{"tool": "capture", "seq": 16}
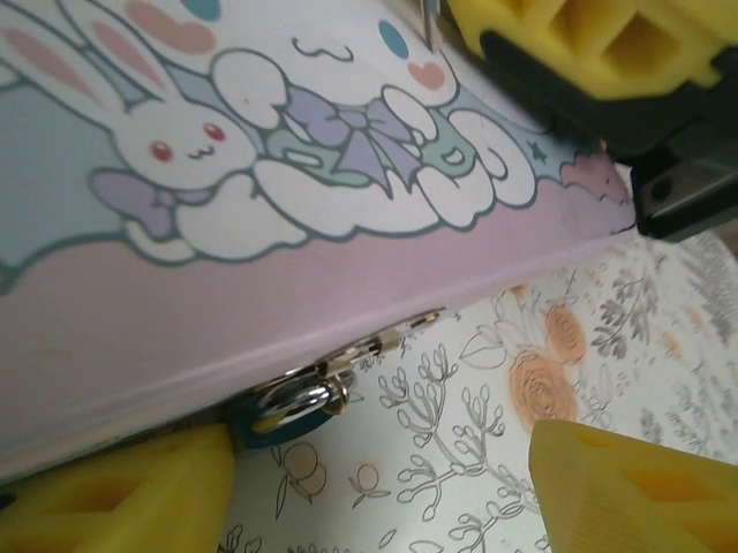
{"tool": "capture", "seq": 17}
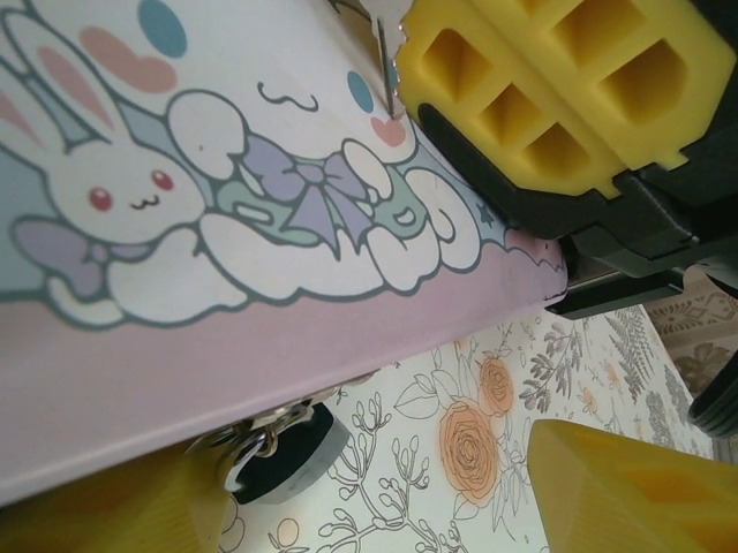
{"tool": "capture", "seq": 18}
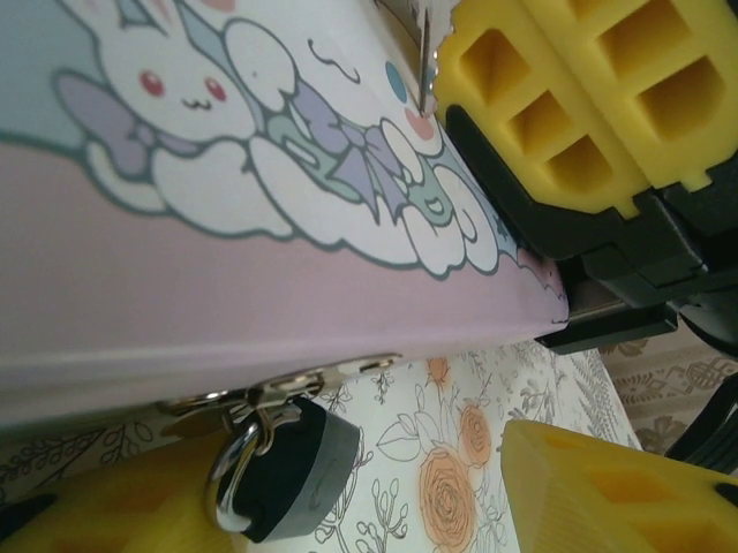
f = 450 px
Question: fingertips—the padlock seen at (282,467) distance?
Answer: 0.021 m.

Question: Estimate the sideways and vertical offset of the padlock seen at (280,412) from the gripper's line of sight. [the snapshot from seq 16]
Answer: Left by 0.020 m and up by 0.009 m.

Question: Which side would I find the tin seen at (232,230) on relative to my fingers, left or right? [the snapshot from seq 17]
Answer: Left.

